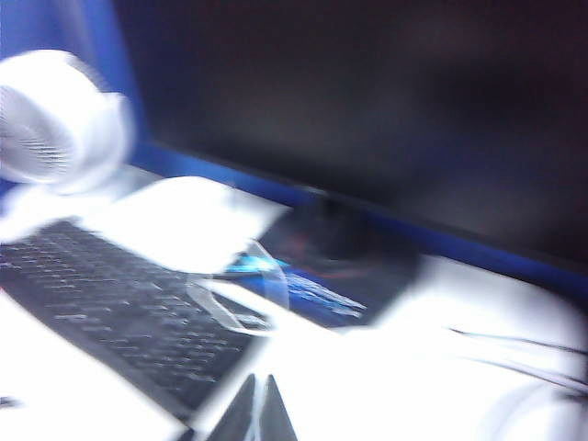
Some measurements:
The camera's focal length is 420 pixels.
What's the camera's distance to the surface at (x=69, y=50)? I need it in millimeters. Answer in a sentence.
The camera is separated from the surface at (x=69, y=50) by 877 mm.
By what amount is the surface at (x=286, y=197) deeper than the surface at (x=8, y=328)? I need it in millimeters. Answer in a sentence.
The distance from the camera to the surface at (x=286, y=197) minus the distance to the surface at (x=8, y=328) comes out to 196 mm.
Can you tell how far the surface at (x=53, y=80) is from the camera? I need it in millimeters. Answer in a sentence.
From the viewpoint of this photo, the surface at (x=53, y=80) is 682 mm away.
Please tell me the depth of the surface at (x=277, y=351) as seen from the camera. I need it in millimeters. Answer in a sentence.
Looking through the camera, the surface at (x=277, y=351) is about 482 mm away.
